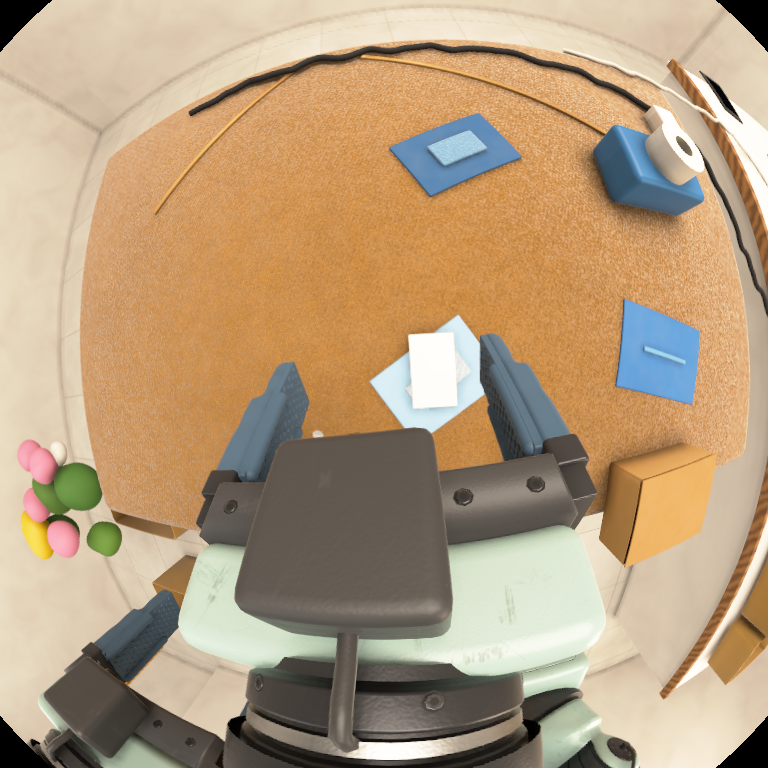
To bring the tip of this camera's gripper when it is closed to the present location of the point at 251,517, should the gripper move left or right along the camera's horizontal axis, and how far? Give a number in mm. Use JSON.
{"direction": "left", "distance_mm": 37}

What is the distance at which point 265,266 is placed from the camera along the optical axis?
39.0cm

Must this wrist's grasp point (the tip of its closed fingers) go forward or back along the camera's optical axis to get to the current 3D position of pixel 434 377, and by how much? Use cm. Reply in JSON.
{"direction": "forward", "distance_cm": 20.8}

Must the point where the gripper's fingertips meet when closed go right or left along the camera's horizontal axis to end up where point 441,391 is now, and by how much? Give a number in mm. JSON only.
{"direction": "right", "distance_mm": 67}

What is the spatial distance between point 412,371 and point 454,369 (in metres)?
0.051

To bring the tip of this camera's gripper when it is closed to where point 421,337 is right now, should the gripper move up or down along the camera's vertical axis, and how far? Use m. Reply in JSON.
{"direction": "up", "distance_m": 0.049}

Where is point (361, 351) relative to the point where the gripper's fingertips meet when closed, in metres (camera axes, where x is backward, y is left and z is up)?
(-0.226, 0.031, 0.034)

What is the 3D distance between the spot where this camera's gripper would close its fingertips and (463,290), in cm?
25.5

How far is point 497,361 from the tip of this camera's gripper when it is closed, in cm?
5.7

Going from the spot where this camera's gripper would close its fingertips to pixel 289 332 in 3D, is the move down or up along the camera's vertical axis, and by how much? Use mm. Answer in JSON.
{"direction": "up", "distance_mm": 62}

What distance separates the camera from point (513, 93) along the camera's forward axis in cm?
32.7

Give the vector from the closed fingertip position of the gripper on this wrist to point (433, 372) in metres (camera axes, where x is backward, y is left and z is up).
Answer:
(-0.208, -0.057, 0.007)

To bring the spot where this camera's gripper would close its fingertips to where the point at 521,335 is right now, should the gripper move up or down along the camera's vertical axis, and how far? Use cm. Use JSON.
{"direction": "up", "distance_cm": 5.5}

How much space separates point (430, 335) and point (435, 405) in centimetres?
8.5

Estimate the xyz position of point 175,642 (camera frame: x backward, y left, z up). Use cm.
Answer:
(-146.3, 174.2, -215.9)

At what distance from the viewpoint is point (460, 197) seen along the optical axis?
356mm

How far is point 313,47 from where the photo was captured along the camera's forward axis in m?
1.042

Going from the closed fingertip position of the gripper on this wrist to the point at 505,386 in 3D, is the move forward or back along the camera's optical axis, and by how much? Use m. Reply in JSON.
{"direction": "back", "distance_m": 0.048}

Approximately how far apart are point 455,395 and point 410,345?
0.268ft

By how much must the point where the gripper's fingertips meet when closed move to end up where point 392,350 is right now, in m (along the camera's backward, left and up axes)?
(-0.222, -0.008, 0.035)
